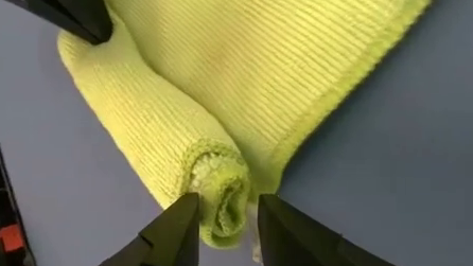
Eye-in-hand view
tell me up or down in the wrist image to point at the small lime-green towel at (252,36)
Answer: up
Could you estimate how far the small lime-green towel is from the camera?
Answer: 133 millimeters
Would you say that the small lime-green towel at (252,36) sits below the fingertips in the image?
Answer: no
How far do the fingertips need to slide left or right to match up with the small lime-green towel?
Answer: right 13 millimeters
